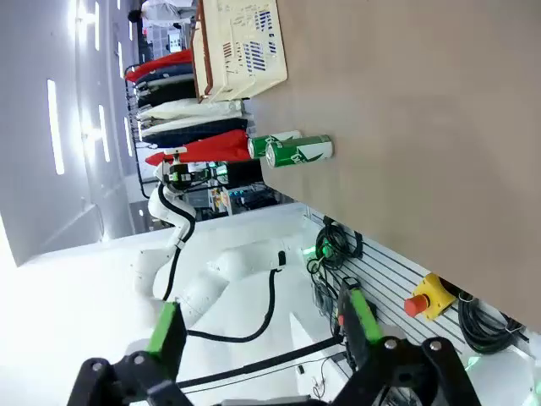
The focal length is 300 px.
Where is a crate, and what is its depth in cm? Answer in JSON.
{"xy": [237, 46], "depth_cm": 68.1}
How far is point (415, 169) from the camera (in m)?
0.395
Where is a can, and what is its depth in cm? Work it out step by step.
Location: (310, 148)
Endpoints: (266, 156), (332, 145)
Apparent span = √((332 - 266)² + (156 - 145)²) = 67 px
True span ≈ 13.8 cm
Depth = focal length × true span / apparent span = 300 × 13.8 / 67 = 61.8 cm
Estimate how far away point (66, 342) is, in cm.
177.2
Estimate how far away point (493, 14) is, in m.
0.200
